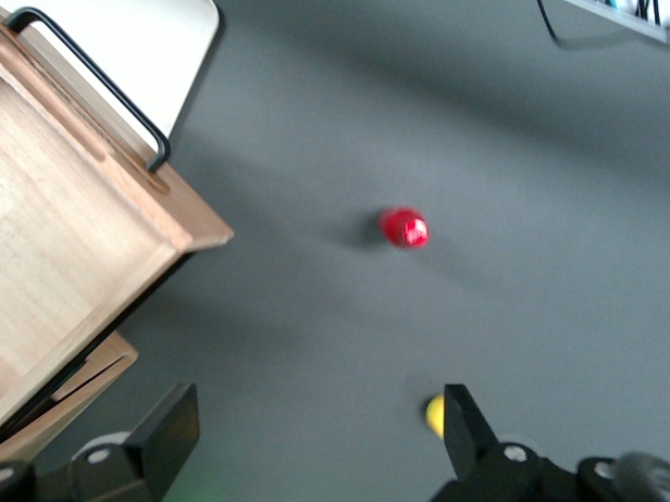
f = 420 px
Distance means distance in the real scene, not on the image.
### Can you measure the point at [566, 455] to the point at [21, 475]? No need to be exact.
~80 centimeters

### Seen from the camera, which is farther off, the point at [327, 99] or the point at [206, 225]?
The point at [327, 99]

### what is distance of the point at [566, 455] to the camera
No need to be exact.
~69 centimeters

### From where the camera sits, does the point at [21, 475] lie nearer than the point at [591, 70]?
Yep

